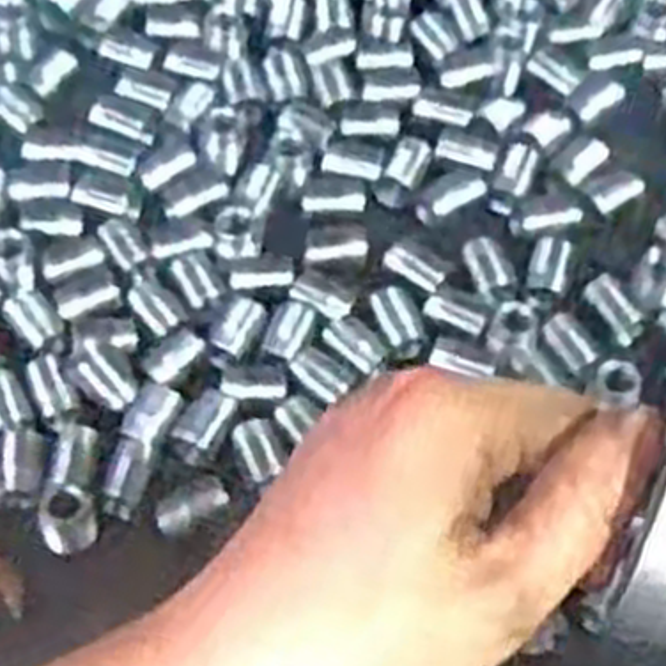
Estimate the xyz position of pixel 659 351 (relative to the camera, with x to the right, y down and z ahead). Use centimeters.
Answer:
(11.7, 0.7, 51.1)

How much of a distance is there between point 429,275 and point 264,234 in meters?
0.063

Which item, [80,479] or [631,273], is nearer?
[80,479]

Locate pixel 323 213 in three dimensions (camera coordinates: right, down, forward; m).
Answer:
(-0.004, -0.045, 0.535)

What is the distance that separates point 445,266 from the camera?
52.4 centimetres

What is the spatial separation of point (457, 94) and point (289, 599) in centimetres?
33.6

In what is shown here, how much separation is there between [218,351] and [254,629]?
22.6 centimetres

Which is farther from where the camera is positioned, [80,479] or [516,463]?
[80,479]

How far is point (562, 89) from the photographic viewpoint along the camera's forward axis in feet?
1.902

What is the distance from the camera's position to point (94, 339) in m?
0.491

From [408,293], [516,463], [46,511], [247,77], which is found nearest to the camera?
[516,463]

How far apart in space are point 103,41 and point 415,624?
1.204ft

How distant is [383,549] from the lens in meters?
0.277

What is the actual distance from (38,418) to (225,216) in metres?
0.110

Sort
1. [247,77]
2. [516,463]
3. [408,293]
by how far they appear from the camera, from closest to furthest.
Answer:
[516,463] → [408,293] → [247,77]

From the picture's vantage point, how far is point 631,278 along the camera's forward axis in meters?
0.526

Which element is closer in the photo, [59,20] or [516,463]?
[516,463]

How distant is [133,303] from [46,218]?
0.171 feet

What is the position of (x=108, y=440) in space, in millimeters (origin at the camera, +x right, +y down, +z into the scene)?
(-77, 37, 473)

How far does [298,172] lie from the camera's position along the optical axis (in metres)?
0.544

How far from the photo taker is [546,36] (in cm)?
59.6

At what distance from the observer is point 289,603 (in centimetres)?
27.6

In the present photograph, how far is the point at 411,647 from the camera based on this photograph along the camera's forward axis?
27.4 cm
